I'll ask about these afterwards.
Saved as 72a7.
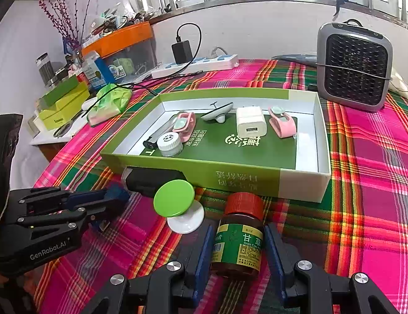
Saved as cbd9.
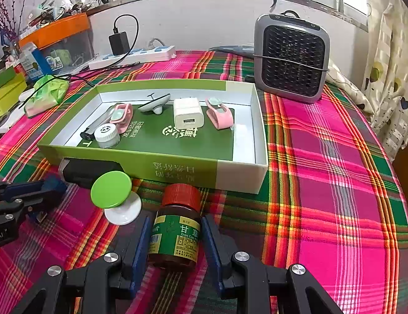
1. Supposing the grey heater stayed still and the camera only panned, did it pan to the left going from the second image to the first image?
Yes
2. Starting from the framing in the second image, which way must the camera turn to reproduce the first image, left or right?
Left
